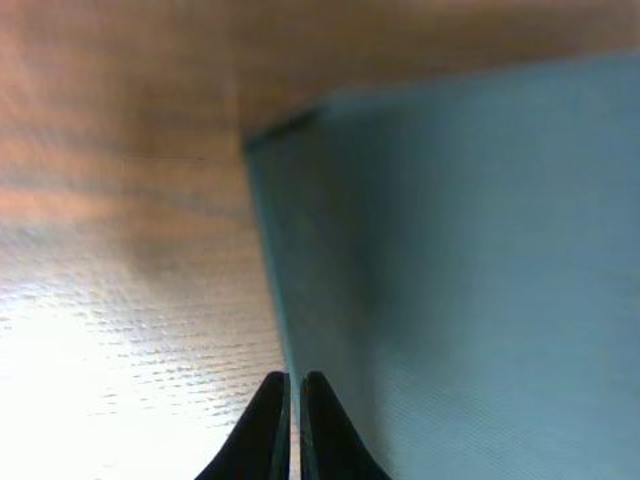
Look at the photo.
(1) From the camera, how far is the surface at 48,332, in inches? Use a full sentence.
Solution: The depth of the surface at 48,332 is 5.7 in.
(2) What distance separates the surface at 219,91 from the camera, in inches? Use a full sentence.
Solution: The surface at 219,91 sits 6.1 in from the camera.
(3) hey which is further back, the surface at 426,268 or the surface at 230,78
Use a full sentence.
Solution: Of the surface at 426,268 and the surface at 230,78, the one with the larger depth is the surface at 426,268.
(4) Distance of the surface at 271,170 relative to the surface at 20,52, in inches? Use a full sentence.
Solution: The surface at 271,170 lies at a distance from the surface at 20,52 of about 3.6 in.
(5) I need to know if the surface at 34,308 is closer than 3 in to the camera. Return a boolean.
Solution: False
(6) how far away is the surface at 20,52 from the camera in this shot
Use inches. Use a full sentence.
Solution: Relative to the camera, the surface at 20,52 sits at a depth of 5.2 in.
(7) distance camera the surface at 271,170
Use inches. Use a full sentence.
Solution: Judging by eye, the surface at 271,170 is 6.6 in from the camera.
